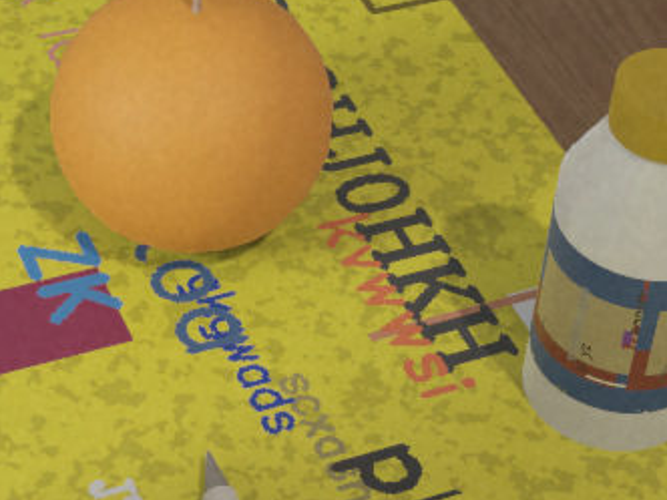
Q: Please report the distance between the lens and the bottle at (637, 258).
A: 55.9 cm
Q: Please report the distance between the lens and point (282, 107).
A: 60.8 cm
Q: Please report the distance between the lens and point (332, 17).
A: 73.7 cm
